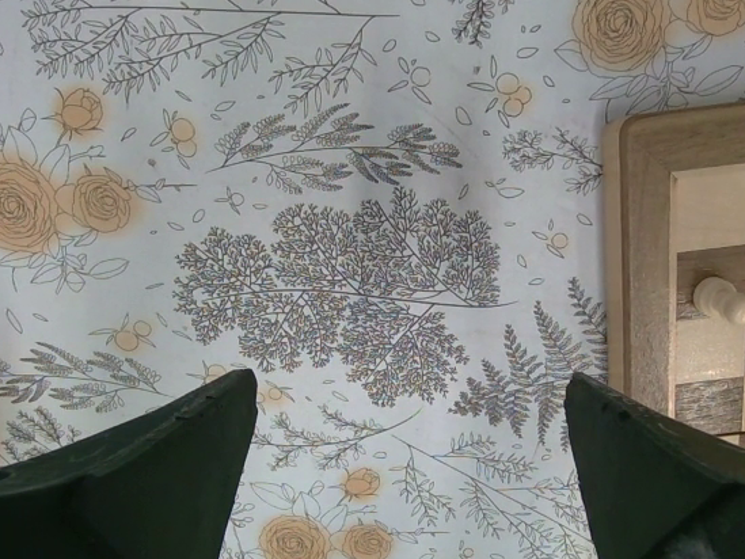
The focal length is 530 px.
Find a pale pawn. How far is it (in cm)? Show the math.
Position in the image: (715, 296)
Edge pixels: (719, 316), (733, 287)
Size in pixels = sqrt((733 - 719)^2 + (316 - 287)^2) = 32 px
True size: about 1.3 cm
Distance from the camera = focal length * true size / size in pixels = 530 * 1.3 / 32 = 21.5 cm
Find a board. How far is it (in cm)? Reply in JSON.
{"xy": [730, 193], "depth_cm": 21.1}
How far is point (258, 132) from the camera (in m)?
0.230
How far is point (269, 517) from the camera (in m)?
0.290
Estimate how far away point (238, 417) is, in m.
0.133
